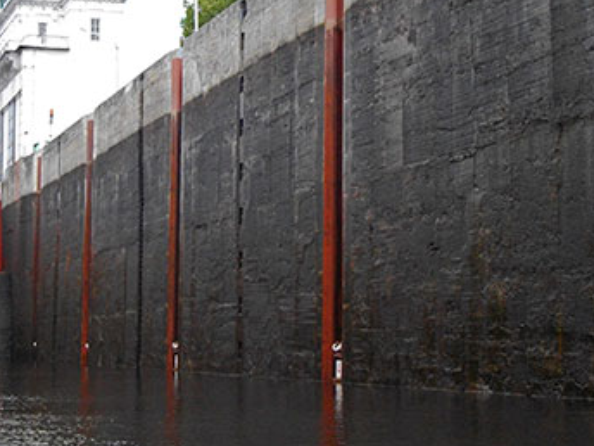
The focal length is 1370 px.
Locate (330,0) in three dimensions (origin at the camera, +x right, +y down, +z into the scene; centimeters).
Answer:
(50, -329, 2019)

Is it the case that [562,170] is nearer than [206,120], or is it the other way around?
[562,170]

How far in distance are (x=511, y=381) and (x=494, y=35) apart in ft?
12.5

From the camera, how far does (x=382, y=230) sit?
1768cm

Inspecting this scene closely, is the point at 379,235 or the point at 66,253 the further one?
the point at 66,253

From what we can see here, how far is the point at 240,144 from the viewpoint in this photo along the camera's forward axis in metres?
24.0

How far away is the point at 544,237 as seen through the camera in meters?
14.0

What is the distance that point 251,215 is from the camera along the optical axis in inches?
907

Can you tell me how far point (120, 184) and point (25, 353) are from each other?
1123cm

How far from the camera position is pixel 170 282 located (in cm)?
2758

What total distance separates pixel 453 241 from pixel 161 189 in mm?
13781

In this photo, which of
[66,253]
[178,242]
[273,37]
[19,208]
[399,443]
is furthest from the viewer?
[19,208]

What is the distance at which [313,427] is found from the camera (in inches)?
435

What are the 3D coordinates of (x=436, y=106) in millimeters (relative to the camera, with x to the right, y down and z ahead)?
(1669, -1404, 16466)

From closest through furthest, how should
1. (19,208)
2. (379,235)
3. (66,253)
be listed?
(379,235), (66,253), (19,208)

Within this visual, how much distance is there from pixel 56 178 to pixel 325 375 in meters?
22.1

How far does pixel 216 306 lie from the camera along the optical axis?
2444 centimetres

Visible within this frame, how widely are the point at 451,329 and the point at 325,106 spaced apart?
5369 mm

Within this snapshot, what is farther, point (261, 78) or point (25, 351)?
point (25, 351)

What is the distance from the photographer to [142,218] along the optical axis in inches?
1191

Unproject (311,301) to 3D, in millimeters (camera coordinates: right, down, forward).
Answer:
(212, 1153, 20249)

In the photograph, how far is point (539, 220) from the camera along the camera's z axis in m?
14.1

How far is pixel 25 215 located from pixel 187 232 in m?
18.1
